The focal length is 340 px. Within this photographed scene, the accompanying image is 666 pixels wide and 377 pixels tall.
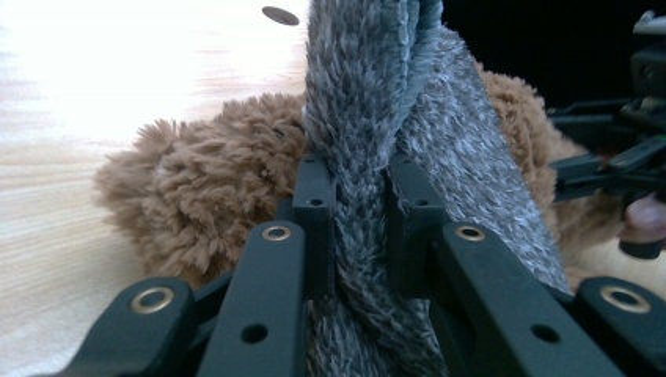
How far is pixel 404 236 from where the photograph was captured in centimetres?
8.3

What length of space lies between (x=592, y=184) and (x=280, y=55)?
11.79 inches

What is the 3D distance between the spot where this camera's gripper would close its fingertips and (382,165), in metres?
0.01

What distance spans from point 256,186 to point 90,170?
0.13 metres

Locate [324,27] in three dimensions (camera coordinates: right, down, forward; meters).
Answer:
(-0.003, -0.046, 0.098)

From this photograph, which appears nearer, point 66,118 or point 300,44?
point 66,118

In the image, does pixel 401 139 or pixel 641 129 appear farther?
pixel 641 129

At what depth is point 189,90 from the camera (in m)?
0.27

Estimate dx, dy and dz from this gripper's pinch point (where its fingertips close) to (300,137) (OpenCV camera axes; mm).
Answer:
(-17, -15, 22)

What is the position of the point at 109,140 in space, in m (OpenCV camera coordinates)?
(-0.139, -0.030, 0.210)

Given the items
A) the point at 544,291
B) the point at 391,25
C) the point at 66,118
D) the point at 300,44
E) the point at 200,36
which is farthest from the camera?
the point at 300,44

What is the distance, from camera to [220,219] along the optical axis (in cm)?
12.4

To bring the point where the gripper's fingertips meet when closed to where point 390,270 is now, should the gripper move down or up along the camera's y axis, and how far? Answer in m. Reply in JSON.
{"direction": "down", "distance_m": 0.027}

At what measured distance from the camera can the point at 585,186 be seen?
21.4cm

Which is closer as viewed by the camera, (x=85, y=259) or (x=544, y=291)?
(x=544, y=291)

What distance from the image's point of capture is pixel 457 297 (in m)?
0.07

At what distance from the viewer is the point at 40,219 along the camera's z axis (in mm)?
164

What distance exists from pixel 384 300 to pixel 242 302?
0.152ft

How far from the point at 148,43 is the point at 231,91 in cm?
8.7

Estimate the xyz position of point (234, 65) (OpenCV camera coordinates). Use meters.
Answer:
(-0.092, -0.116, 0.318)

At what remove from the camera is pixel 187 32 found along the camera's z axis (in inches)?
12.92

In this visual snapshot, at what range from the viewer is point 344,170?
0.328 feet

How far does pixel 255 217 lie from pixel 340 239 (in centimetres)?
4.5

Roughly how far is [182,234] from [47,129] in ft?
0.48

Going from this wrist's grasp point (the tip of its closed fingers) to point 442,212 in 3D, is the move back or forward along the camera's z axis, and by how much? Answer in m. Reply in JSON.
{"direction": "back", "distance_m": 0.026}

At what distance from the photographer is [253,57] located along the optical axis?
34.1cm

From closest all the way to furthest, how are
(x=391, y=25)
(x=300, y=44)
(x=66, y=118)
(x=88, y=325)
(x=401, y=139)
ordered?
(x=391, y=25)
(x=401, y=139)
(x=88, y=325)
(x=66, y=118)
(x=300, y=44)
